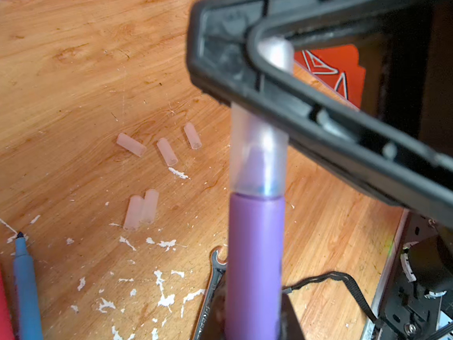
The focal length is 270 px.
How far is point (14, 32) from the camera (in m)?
0.410
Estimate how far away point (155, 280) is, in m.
0.287
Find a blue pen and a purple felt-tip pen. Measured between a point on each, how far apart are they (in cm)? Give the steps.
Blue pen: pixel (30, 329), depth ≈ 23.0 cm
Purple felt-tip pen: pixel (258, 140), depth ≈ 6.7 cm
Difference across the image ≈ 23.6 cm
Depth difference = 23.0 - 6.7 = 16.3 cm
Straight-line distance = √(difference across the image² + depth difference²) = √(23.6² + 16.3²) = 28.7 cm
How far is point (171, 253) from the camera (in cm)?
30.6
